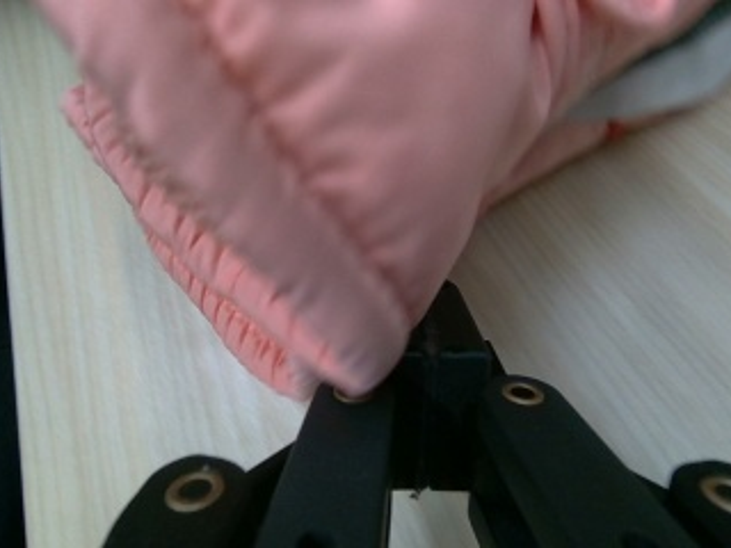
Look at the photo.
**Question:** How far back is the spot at (611,140) relative to the ruffled pink cuff at (309,206), as seen by the camera?
(1) 4 cm
(2) 6 cm
**Answer:** (2)

**Question:** In terms of distance to the camera, which is greater: the spot at (140,238) or the spot at (686,140)?
(1) the spot at (686,140)
(2) the spot at (140,238)
**Answer:** (2)

**Question:** Say the depth of the spot at (163,156).
(1) 4 cm
(2) 7 cm
**Answer:** (2)

**Question:** I want to know how far the spot at (627,92) is from the camera.
(1) 3 cm
(2) 8 cm
(3) 13 cm
(4) 5 cm
**Answer:** (3)

**Question:** Distance from the spot at (611,140) to the ruffled pink cuff at (309,206)?
(1) 17 cm
(2) 6 cm
(3) 4 cm
(4) 10 cm
**Answer:** (4)

**Question:** whether the spot at (384,375) is farther from the viewer than the spot at (124,275)
(1) Yes
(2) No
**Answer:** (2)

